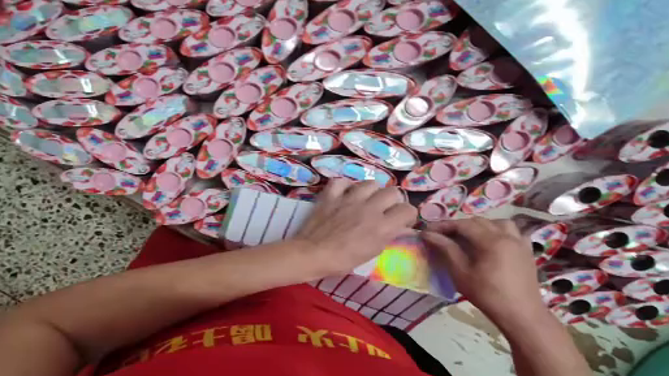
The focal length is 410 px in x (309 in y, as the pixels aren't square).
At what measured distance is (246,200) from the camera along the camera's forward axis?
398 millimetres

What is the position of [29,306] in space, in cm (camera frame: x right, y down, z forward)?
(-20.1, 10.4, 23.3)

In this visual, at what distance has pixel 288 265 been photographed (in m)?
0.32

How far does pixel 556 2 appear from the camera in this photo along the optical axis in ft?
1.28

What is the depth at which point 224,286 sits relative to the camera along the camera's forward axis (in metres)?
0.29

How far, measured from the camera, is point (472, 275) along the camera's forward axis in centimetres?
37.0

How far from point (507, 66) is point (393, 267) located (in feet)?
0.91

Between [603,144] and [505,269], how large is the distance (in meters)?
0.24

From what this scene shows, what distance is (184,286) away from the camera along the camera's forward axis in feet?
0.93

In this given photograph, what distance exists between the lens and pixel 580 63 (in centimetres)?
41.0

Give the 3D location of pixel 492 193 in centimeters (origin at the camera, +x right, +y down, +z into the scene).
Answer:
(15.5, 0.9, 45.5)

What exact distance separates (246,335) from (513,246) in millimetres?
243

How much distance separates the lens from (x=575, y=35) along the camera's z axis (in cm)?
39.9

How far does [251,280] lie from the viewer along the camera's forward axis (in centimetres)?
30.4

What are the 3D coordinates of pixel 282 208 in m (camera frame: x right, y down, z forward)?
(-0.054, 0.027, 0.400)
